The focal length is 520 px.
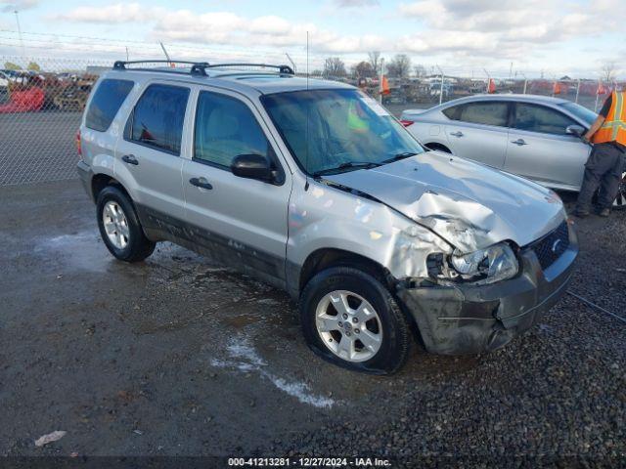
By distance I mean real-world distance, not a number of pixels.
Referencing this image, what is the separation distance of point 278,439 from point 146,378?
1080 mm

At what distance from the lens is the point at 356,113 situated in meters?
4.37

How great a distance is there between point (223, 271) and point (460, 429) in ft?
9.86

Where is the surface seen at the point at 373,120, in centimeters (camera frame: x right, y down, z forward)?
(51, -97, 446)

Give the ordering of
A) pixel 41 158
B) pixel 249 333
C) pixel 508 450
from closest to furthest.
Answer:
pixel 508 450 → pixel 249 333 → pixel 41 158

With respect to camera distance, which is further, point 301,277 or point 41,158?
point 41,158

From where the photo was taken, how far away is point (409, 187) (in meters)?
3.46

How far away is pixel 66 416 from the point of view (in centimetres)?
307

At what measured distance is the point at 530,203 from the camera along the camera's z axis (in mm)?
3627

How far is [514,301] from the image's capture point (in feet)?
10.1

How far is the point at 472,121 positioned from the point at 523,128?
0.80 m

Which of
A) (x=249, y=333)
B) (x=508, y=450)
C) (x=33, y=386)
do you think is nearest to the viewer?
(x=508, y=450)

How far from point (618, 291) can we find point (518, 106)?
3926mm

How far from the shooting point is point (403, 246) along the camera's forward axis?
3080 mm

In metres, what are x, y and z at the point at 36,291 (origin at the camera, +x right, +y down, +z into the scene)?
(-2.54, 0.53, 4.79)

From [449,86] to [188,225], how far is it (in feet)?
65.3

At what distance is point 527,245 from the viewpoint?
325 centimetres

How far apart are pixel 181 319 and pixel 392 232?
6.81ft

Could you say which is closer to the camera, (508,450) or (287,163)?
(508,450)

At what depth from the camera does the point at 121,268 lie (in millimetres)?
5383

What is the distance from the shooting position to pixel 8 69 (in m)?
11.8

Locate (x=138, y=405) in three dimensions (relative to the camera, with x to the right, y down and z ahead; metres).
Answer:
(-1.06, 1.04, 3.18)

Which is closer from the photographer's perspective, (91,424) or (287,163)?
(91,424)
